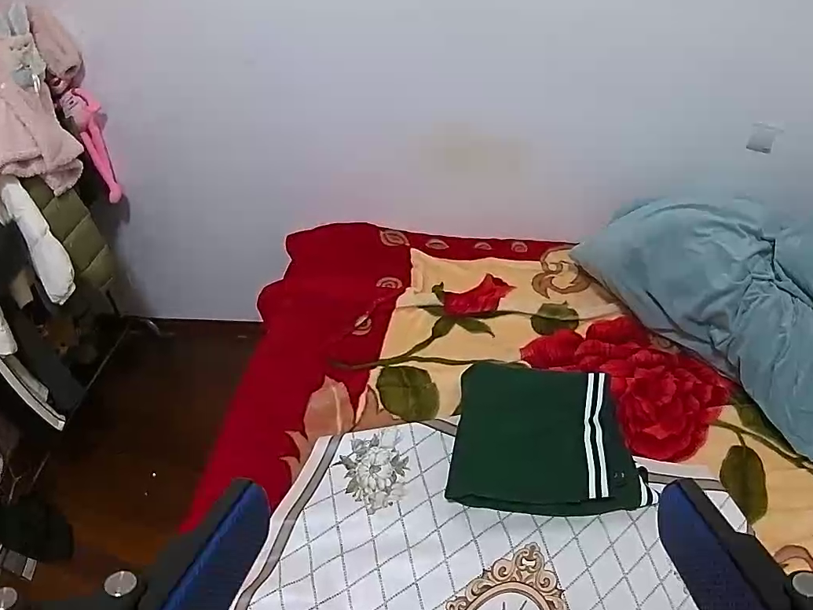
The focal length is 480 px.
So the gripper opens to 50 cm. Is the dark green garment at (540, 441) narrow enough for it?
yes
left or right: which way must the dark green garment at (540, 441) shift to be centred horizontally in the frame?
left
